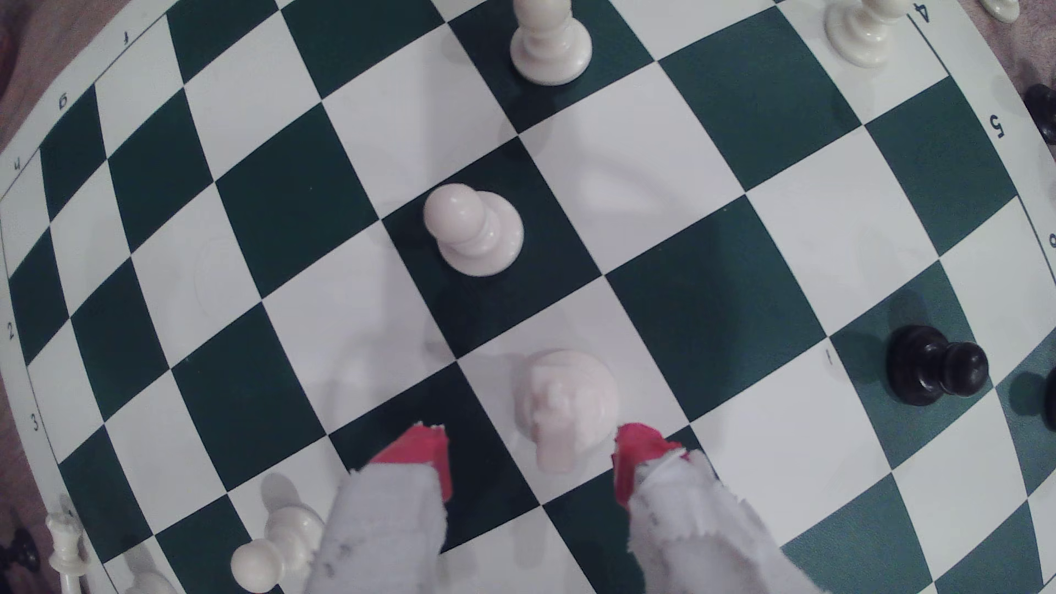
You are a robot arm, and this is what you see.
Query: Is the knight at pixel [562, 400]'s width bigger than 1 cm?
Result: yes
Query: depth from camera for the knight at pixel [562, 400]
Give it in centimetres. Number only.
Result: 13.1
